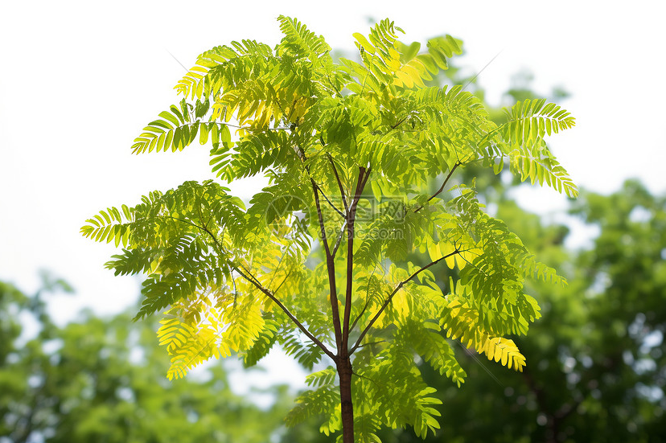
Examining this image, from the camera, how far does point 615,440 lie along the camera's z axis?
31.9ft

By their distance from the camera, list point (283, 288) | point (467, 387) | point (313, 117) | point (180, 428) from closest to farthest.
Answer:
point (313, 117) < point (283, 288) < point (467, 387) < point (180, 428)

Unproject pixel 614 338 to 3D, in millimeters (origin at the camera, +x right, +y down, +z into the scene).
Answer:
(5463, 2259, 10498)

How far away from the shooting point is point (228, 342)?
2483mm

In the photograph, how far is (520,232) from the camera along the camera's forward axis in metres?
10.2

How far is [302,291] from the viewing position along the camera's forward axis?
9.13 feet

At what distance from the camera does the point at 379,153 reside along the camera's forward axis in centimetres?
200

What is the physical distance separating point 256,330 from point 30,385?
1560cm

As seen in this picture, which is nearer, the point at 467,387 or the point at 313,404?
the point at 313,404

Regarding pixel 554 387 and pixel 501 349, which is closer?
pixel 501 349

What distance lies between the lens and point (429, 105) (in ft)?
7.35

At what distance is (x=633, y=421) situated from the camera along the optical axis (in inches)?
399

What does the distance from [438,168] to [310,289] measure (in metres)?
1.01

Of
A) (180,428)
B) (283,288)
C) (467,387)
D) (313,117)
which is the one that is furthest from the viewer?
(180,428)

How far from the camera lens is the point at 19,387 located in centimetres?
1482

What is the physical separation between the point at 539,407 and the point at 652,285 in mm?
3276

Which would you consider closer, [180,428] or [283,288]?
[283,288]

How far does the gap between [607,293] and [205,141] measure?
1082 centimetres

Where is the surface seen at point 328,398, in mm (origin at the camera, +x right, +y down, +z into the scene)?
(-23, 901, 2765)

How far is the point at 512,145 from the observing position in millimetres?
2304

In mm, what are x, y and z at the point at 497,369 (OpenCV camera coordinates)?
(3033, 2728, 10000)

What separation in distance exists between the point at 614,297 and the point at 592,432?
8.98 ft

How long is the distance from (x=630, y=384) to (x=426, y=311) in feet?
30.5
